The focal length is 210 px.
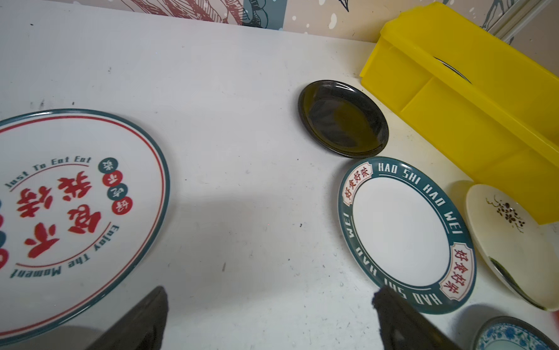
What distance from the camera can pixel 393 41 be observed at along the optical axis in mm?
341

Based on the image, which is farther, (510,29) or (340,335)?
(510,29)

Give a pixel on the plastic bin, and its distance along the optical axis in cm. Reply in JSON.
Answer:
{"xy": [460, 97], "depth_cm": 31.2}

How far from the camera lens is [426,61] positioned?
319 millimetres

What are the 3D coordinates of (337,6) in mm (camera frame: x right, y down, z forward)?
(122, -333, 454)

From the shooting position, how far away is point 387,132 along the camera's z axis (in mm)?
340

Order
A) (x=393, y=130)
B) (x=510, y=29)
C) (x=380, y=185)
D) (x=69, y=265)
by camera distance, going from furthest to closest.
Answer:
(x=510, y=29) → (x=393, y=130) → (x=380, y=185) → (x=69, y=265)

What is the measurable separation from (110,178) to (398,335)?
0.264 m

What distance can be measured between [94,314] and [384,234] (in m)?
0.304

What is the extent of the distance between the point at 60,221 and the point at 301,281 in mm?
235

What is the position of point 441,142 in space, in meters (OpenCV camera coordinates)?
(0.265, -0.050, 0.361)

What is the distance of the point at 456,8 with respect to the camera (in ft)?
1.700

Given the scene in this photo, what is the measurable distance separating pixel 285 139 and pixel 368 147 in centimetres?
12.3

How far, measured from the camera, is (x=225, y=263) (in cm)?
21.0

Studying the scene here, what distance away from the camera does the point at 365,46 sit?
0.500 metres

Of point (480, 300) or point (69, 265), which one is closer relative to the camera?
point (69, 265)

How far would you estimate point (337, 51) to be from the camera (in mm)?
457

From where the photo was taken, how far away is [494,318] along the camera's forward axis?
0.790 feet
